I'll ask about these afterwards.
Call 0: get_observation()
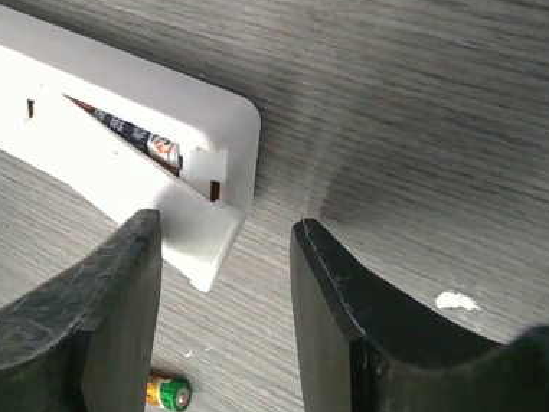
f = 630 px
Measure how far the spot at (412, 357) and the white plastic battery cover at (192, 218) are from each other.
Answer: The direct distance between the spot at (412, 357) and the white plastic battery cover at (192, 218) works out to 8.8 centimetres.
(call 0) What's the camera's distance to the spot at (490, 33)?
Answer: Relative to the camera, the spot at (490, 33) sits at a depth of 11.1 centimetres.
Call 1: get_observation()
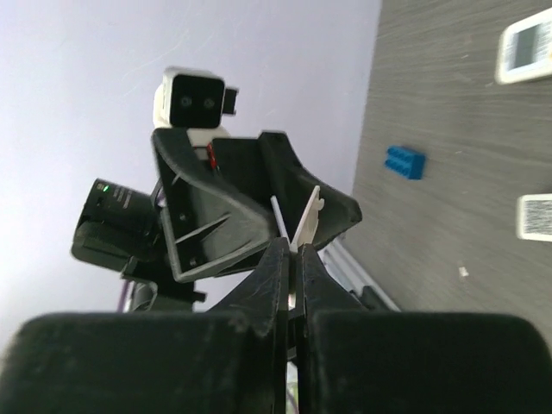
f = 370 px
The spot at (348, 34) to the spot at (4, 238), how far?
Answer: A string stretched from the spot at (348, 34) to the spot at (4, 238) would measure 69.4 centimetres.
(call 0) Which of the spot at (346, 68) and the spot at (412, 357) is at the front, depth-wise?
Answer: Looking at the spot at (346, 68) and the spot at (412, 357), what sits nearer the lens is the spot at (412, 357).
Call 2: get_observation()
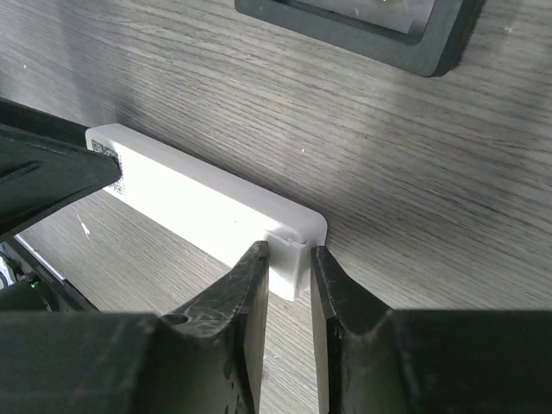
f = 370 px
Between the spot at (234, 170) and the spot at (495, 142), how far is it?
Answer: The spot at (495, 142) and the spot at (234, 170) are 11.2 centimetres apart.
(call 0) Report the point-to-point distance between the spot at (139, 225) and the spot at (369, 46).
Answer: The direct distance between the spot at (139, 225) and the spot at (369, 46) works out to 6.0 centimetres.
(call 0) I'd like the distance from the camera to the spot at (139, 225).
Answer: The distance between the camera and the spot at (139, 225) comes out to 13.1 centimetres.
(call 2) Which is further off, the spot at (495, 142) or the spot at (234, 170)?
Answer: In terms of distance to the camera, between the spot at (495, 142) and the spot at (234, 170) the larger belongs to the spot at (234, 170).
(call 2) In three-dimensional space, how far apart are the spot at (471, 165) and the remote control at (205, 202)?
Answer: Measured point to point, the spot at (471, 165) and the remote control at (205, 202) are 10.9 centimetres apart.
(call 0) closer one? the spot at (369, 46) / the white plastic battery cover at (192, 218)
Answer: Measured from the camera, the closer of the spot at (369, 46) and the white plastic battery cover at (192, 218) is the spot at (369, 46).
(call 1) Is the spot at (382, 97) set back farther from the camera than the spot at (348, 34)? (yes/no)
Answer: No.
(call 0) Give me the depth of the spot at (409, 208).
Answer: The estimated depth of the spot at (409, 208) from the camera is 14.0 centimetres.
